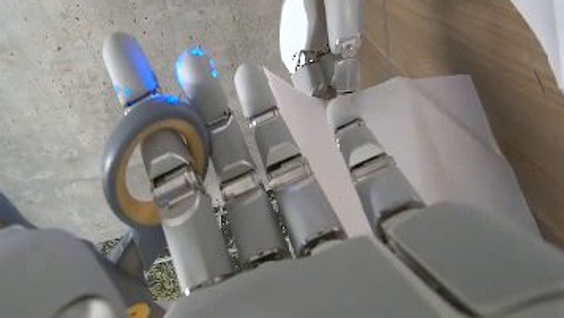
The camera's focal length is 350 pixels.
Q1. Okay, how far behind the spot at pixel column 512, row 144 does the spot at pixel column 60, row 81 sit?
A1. 47.6 centimeters farther.

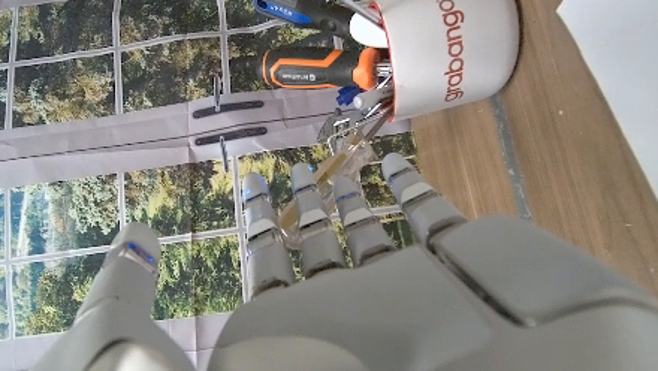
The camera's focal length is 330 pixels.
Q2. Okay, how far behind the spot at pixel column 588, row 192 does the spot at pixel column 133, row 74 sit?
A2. 32.9 centimeters farther.

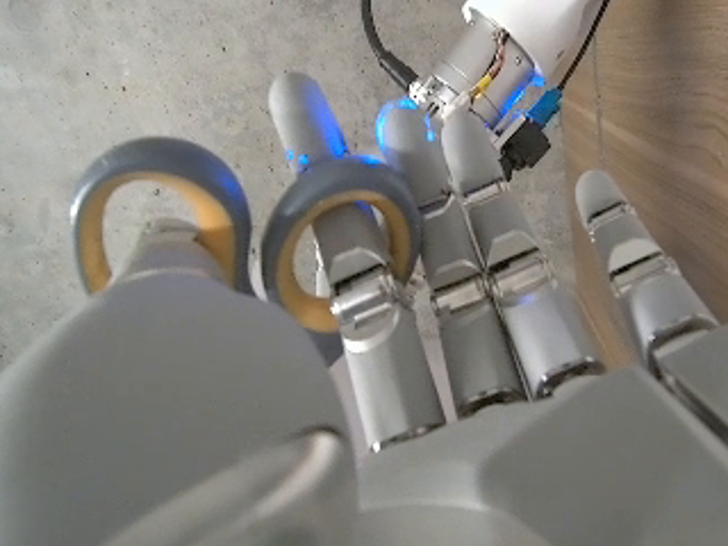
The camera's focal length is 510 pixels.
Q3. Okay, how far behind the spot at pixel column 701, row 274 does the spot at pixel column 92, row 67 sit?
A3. 51.3 centimeters farther.

